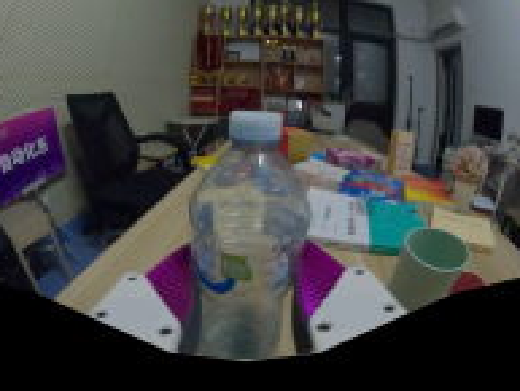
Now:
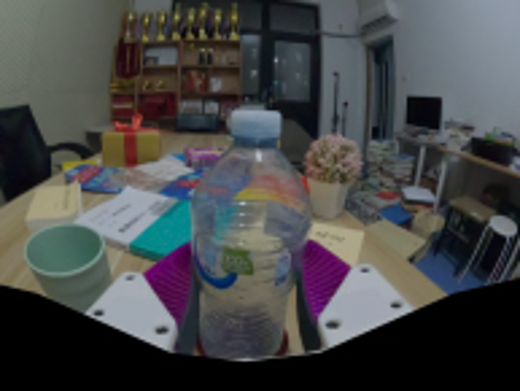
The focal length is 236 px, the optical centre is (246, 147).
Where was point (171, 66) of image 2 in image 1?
[253, 61]
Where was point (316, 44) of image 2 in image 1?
[391, 47]
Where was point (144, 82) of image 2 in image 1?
[226, 76]
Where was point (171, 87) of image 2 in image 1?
[253, 82]
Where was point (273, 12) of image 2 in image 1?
[350, 12]
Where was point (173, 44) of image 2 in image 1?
[256, 39]
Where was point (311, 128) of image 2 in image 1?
[387, 130]
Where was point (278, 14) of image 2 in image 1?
[355, 15]
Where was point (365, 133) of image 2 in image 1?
[434, 139]
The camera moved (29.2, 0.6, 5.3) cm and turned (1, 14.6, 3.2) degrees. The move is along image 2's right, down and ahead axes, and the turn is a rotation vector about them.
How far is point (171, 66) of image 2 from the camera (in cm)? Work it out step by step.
Match in image 1: (253, 61)
Lens distortion: too large to triangulate
Depth by eye: about 301.1 cm
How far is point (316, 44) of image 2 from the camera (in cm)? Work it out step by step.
Match in image 1: (391, 47)
Lens distortion: too large to triangulate
Depth by eye: about 354.3 cm
